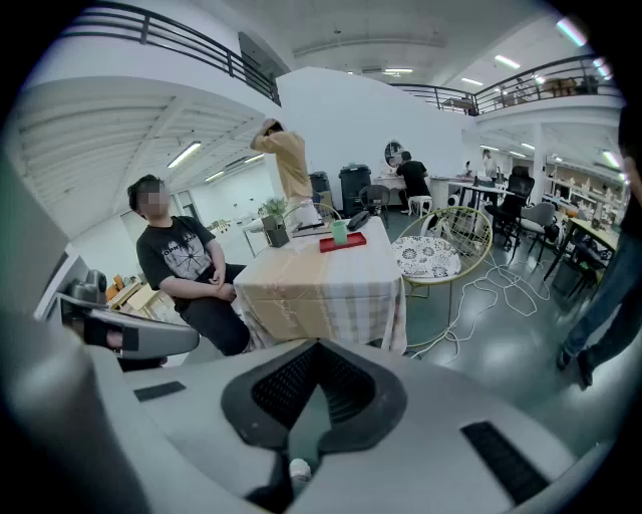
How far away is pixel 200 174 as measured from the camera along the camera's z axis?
3.84m

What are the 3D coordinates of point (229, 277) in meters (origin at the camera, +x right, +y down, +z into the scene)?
(-0.547, 0.099, 0.817)

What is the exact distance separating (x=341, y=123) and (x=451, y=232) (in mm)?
2965

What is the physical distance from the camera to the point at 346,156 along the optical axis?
284.2 cm

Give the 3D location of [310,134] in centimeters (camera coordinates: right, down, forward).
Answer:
(-23.1, -269.5, 265.9)

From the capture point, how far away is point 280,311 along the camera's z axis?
0.55m

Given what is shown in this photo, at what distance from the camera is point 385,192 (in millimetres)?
2415

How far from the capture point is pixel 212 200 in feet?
16.06

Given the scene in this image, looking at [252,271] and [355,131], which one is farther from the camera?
[355,131]

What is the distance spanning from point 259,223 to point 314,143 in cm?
213.0

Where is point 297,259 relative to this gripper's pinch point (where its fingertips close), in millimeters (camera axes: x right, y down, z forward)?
(-91, -58, 505)

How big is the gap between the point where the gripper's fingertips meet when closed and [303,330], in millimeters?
536

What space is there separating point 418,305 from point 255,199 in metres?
5.48

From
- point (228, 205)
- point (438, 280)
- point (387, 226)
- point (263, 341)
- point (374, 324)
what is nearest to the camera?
point (374, 324)

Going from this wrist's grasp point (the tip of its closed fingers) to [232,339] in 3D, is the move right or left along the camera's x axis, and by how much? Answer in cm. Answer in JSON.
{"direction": "left", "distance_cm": 38.7}

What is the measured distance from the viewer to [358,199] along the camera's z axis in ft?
8.91

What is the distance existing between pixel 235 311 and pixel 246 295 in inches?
10.43

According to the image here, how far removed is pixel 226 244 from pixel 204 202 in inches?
99.90

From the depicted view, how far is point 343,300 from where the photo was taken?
0.45 m

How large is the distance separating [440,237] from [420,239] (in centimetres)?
96.9

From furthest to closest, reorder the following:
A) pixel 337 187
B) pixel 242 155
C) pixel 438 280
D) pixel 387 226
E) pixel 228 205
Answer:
pixel 228 205, pixel 242 155, pixel 337 187, pixel 387 226, pixel 438 280

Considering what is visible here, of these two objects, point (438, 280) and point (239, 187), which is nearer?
point (438, 280)

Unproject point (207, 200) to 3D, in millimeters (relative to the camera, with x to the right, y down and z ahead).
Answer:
(-4380, -2327, 4774)

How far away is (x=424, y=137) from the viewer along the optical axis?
7.915 ft

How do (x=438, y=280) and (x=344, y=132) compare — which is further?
(x=344, y=132)

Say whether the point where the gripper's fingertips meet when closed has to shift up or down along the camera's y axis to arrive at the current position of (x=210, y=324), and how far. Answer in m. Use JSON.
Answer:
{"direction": "down", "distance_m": 0.231}

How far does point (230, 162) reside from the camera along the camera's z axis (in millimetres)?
3928
